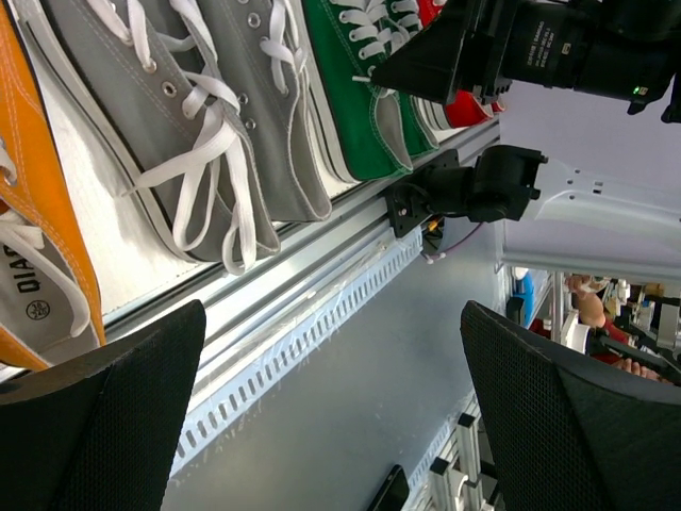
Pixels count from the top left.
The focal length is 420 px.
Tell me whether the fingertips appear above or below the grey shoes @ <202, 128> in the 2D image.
below
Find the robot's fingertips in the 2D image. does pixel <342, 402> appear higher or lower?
lower
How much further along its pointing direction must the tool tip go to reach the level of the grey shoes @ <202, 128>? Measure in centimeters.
13.2
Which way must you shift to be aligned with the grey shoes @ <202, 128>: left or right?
left
